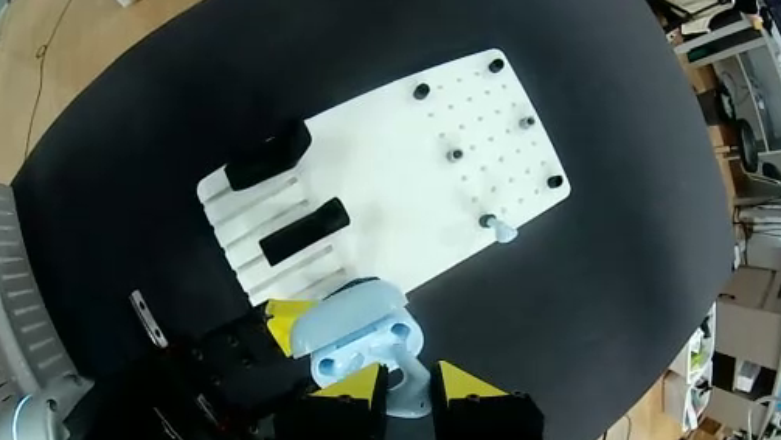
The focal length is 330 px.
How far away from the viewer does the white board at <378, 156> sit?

24.8 cm, roughly.

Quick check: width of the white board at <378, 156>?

Maybe 15.8 cm.

